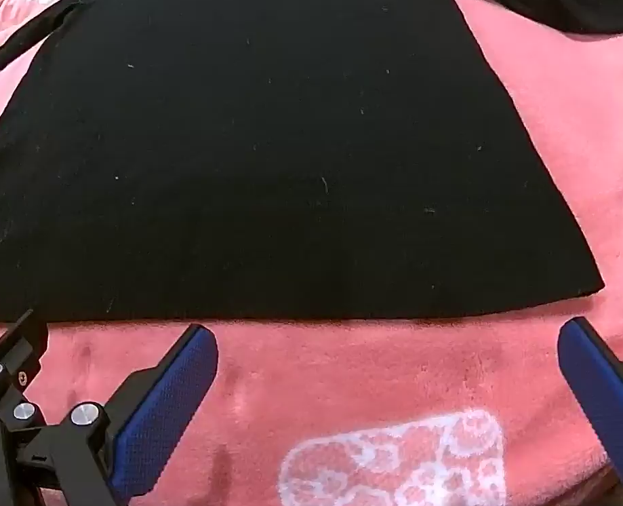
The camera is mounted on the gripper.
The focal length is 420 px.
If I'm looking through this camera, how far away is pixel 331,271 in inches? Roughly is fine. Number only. 7
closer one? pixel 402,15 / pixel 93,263 pixel 93,263
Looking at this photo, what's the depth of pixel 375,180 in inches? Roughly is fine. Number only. 8
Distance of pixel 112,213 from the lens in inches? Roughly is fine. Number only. 8
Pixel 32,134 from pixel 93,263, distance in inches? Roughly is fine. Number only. 5
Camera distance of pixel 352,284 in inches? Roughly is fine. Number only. 7
